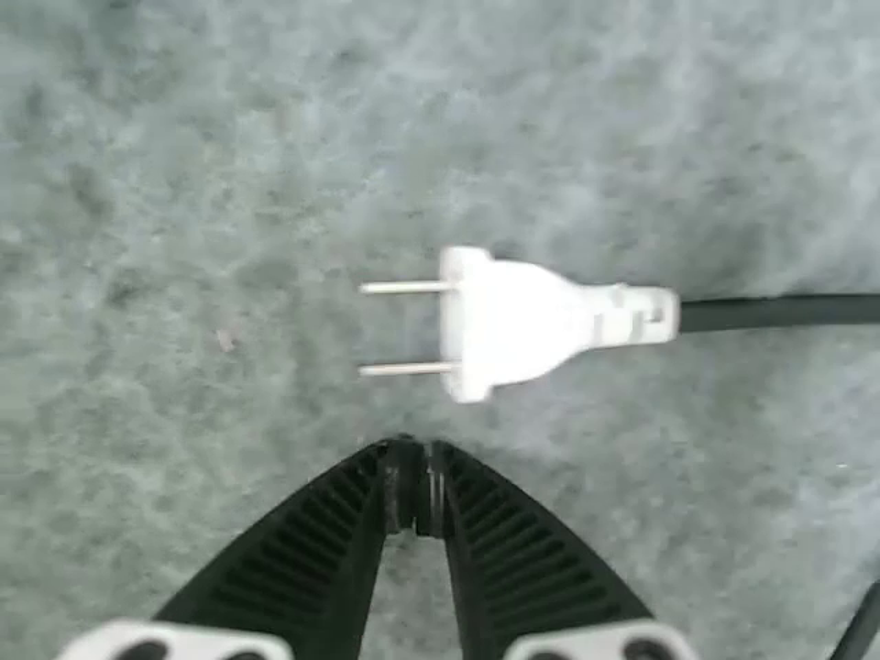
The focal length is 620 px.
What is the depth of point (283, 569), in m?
0.087
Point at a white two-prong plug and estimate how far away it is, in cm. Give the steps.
Location: (514, 319)
Endpoints: (503, 384), (529, 265)
Size in the image = sqrt((529 - 503)^2 + (384 - 265)^2) = 122 px
Physical size: about 2.2 cm
Depth = focal length * physical size / size in the image = 620 * 2.2 / 122 = 11.2 cm
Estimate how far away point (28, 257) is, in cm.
9.8
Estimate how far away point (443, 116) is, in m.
0.095
